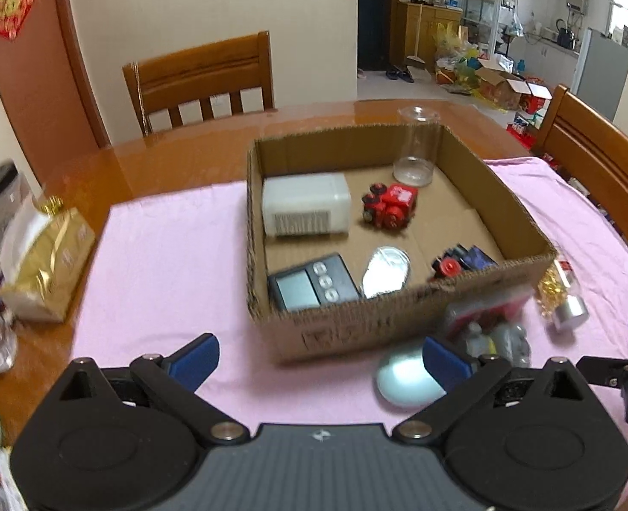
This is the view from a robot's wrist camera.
Which of the two, the point at (x=296, y=311) or the point at (x=471, y=199), is further from the camera?
a. the point at (x=471, y=199)
b. the point at (x=296, y=311)

a.

what depth is the point at (x=206, y=288) at
a. 62 cm
b. 7 cm
c. 30 cm
d. 14 cm

c.

What distance is the point at (x=337, y=57) from the camera at?
a. 178 cm
b. 120 cm

a.

Which one is more in the foreground, the point at (x=371, y=95) or the point at (x=370, y=55)?
a. the point at (x=371, y=95)
b. the point at (x=370, y=55)

a.

Find the depth of the point at (x=195, y=74).
a. 68 cm
b. 44 cm
c. 18 cm
d. 28 cm

a.

The point at (x=195, y=74) and the point at (x=206, y=288): distance?
a. 66 cm
b. 137 cm
c. 31 cm
d. 285 cm

a.

